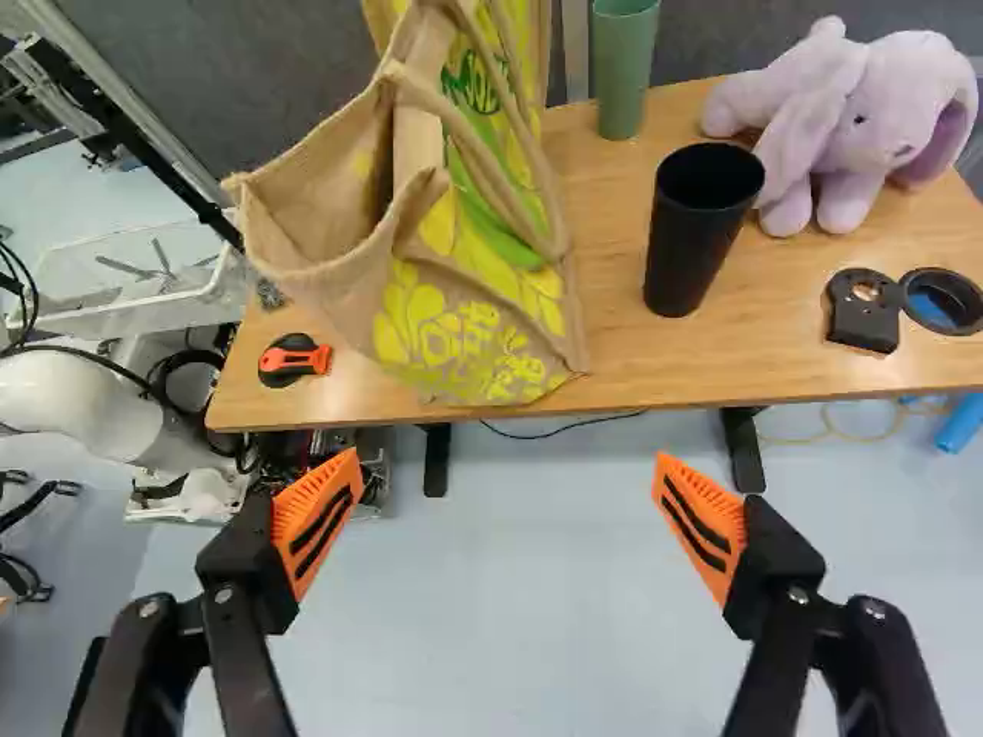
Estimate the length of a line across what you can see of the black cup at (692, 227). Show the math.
True size: about 8.0 cm
Opposite edges: (653, 207), (729, 246)
Size in the image = sqrt((729 - 653)^2 + (246 - 207)^2) = 85 px
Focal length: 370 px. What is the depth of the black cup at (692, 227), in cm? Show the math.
Depth = focal length * true size / size in the image = 370 * 8.0 / 85 = 34.8 cm
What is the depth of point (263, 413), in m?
0.493
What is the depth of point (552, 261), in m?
0.438
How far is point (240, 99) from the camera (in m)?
0.665
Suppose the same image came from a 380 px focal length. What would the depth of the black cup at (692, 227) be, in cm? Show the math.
Depth = focal length * true size / size in the image = 380 * 8.0 / 85 = 35.8 cm
